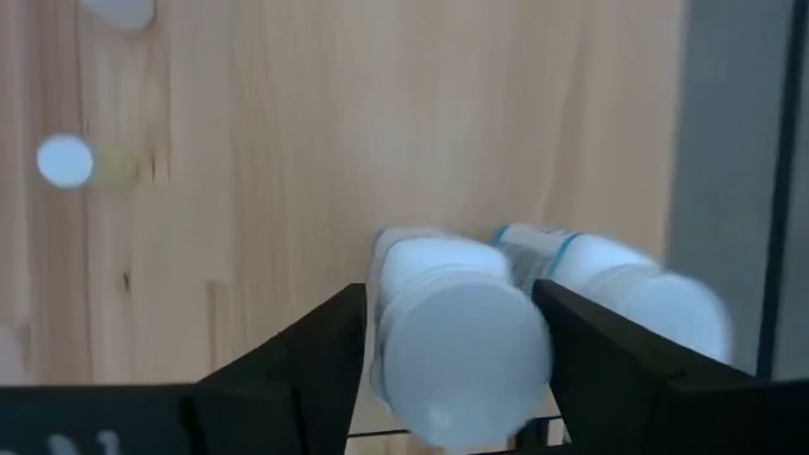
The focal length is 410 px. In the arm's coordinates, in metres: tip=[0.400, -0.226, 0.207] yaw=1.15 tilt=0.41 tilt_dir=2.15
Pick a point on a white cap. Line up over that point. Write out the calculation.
White cap: pixel (66, 153)
Going straight down, the gripper lands at: (449, 300)
Gap right in the picture ≈ -0.164 m
Gap up in the picture ≈ 0.057 m
Picture right, in the arm's axes = (cos(yaw), sin(yaw)) = (cos(1.15), sin(1.15)) = (0.408, 0.913)
Picture up, in the arm's axes = (-sin(yaw), cos(yaw)) = (-0.913, 0.408)
Move = gap right × picture right + gap up × picture up = -0.164 × (0.408, 0.913) + 0.057 × (-0.913, 0.408) = (-0.119, -0.126) m
New position = tip + move = (0.400, -0.226) + (-0.119, -0.126) = (0.281, -0.352) m
Length of the move = √((-0.119)² + (-0.126)²) = 0.173 m
Lined up before the move (within 0.02 m)? 0.173 ≥ 0.02, so no
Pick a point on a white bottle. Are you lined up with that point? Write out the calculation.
White bottle: pixel (604, 271)
Going straight down, the gripper lands at: (449, 300)
Gap right in the picture ≈ 0.044 m
Gap up in the picture ≈ 0.008 m
Picture right, in the arm's axes = (cos(yaw), sin(yaw)) = (cos(1.15), sin(1.15)) = (0.408, 0.913)
Picture up, in the arm's axes = (-sin(yaw), cos(yaw)) = (-0.913, 0.408)
Move = gap right × picture right + gap up × picture up = 0.044 × (0.408, 0.913) + 0.008 × (-0.913, 0.408) = (0.011, 0.043) m
New position = tip + move = (0.400, -0.226) + (0.011, 0.043) = (0.411, -0.183) m
Length of the move = √(0.011² + 0.043²) = 0.044 m
Lined up (within 0.02 m)? 0.044 ≥ 0.02, so no
